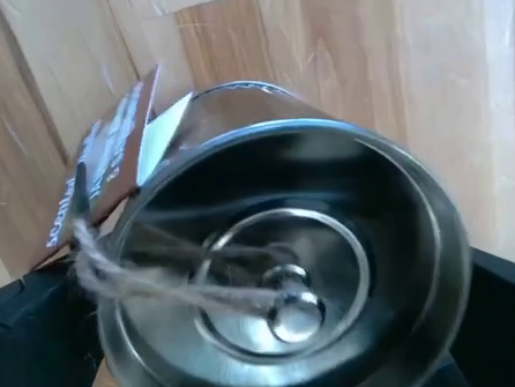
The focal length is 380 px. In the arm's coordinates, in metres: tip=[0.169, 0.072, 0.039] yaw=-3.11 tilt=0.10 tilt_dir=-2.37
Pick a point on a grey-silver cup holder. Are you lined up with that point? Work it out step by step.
Grey-silver cup holder: pixel (285, 273)
Going straight down, the gripper lands at: (277, 243)
Gap right in the image ≈ -0.004 m
Gap up in the image ≈ 0.011 m, after correcting for the viewing angle (in raw pixels, the point is below the landing spot)
Image right, in the arm's axes = (cos(yaw), sin(yaw)) = (cos(-3.11), sin(-3.11)) = (-1.000, -0.032)
Image up, in the arm's axes = (-sin(yaw), cos(yaw)) = (0.032, -1.000)
Move = gap right × image right + gap up × image up = -0.004 × (-1.000, -0.032) + 0.011 × (0.032, -1.000) = (0.004, -0.011) m
New position = tip + move = (0.169, 0.072) + (0.004, -0.011) = (0.173, 0.061) m
Distance to move = √(0.004² + (-0.011)²) = 0.012 m
Lined up (within 0.02 m)? 0.012 < 0.02, so yes
